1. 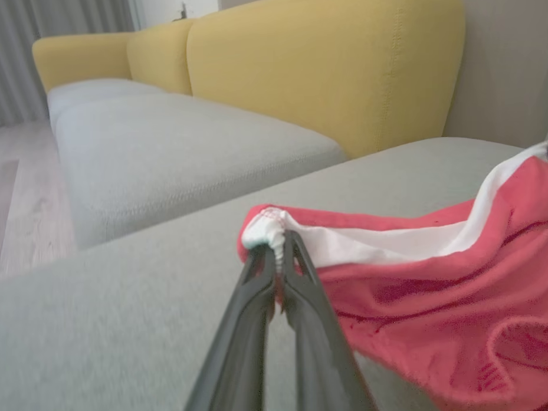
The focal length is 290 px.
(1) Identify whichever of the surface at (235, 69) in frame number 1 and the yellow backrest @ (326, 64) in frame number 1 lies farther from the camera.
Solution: The surface at (235, 69) in frame number 1.
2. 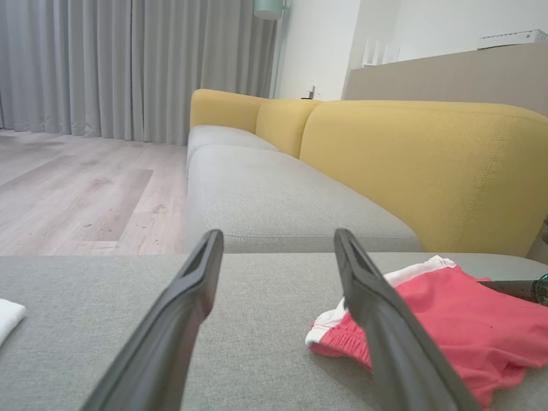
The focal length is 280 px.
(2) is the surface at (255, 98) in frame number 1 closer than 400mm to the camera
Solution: No.
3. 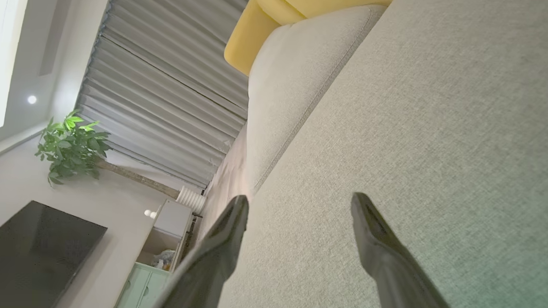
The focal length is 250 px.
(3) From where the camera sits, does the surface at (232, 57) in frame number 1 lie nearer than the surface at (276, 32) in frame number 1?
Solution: No.
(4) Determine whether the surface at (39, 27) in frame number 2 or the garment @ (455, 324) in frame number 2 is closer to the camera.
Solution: The garment @ (455, 324) in frame number 2 is closer.
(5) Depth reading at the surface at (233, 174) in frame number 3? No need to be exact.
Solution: The camera is 2890mm from the surface at (233, 174) in frame number 3.
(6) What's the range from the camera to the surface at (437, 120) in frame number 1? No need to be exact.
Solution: 765mm.
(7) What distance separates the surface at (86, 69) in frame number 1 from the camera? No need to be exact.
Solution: Looks like 2211mm.
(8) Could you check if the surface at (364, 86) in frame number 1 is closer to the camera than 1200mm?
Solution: Yes.
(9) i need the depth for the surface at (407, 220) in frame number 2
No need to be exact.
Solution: 810mm from the camera.
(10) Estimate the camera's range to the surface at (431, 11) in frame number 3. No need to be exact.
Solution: Its depth is about 249mm.
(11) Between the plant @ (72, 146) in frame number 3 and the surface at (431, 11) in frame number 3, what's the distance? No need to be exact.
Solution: It comes to 3654mm.
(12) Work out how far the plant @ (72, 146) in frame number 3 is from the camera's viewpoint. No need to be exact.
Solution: Looks like 3001mm.
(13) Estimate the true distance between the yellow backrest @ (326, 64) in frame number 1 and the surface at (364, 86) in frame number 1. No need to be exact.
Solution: About 129mm.
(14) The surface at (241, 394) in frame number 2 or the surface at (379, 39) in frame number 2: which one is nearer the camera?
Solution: The surface at (241, 394) in frame number 2 is closer.
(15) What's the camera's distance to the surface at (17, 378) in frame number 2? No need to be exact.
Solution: Estimated at 179mm.
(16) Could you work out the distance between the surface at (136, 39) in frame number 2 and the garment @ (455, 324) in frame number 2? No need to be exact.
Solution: Estimated: 3777mm.
